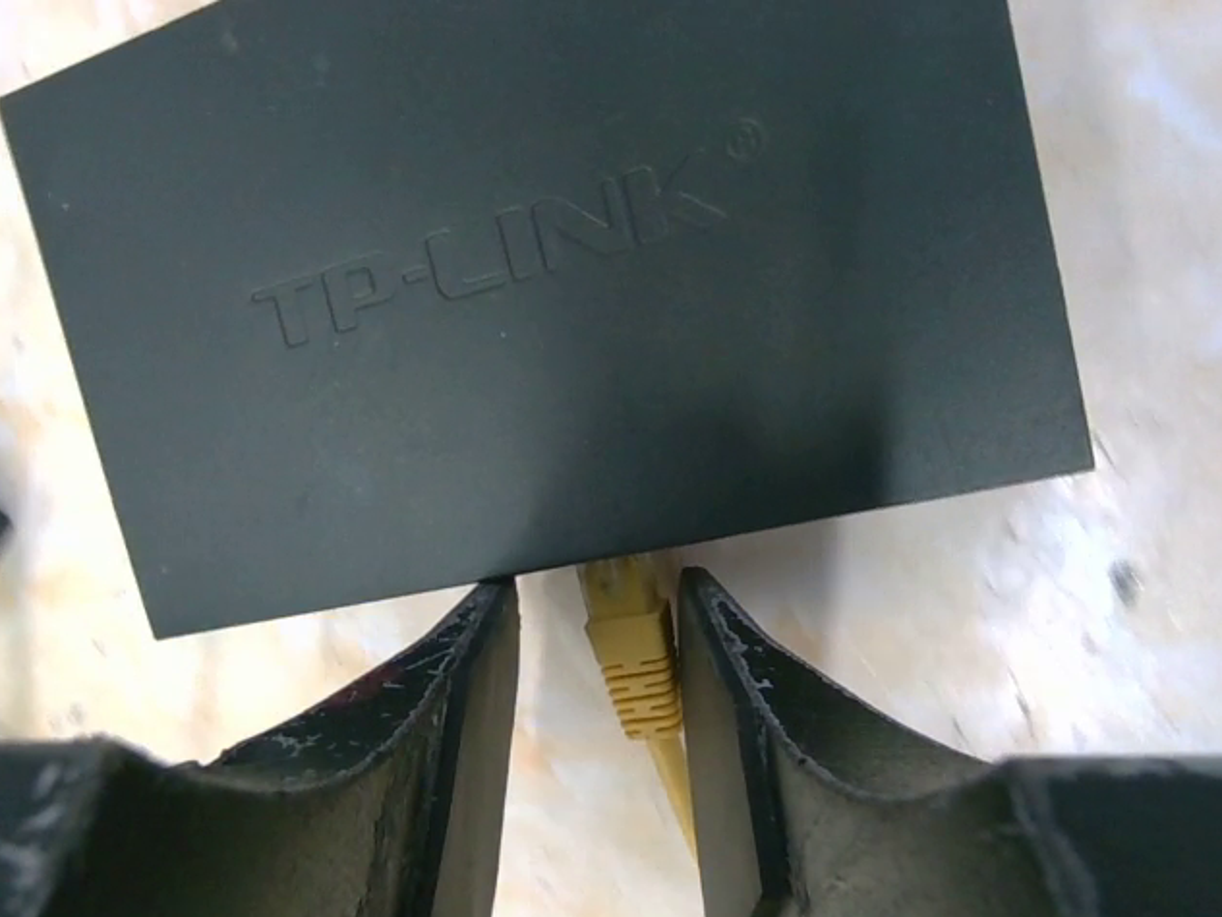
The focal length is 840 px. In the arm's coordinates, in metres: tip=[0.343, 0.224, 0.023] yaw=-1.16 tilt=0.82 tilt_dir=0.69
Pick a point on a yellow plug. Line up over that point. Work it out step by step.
Yellow plug: at (629, 610)
Spot straight below the gripper: (599, 585)
Gap right in the image ≈ 0.008 m
Gap up in the image ≈ -0.002 m
Image right, in the arm's axes = (cos(yaw), sin(yaw)) = (cos(-1.16), sin(-1.16)) = (0.399, -0.917)
Image up, in the arm's axes = (-sin(yaw), cos(yaw)) = (0.917, 0.399)
Move = gap right × image right + gap up × image up = 0.008 × (0.399, -0.917) + (-0.002) × (0.917, 0.399) = (0.001, -0.008) m
Target = tip + move = (0.343, 0.224) + (0.001, -0.008) = (0.344, 0.216) m
Distance to move = √(0.001² + (-0.008)²) = 0.008 m
Lined up before the move (within 0.02 m)? 0.008 < 0.02, so yes
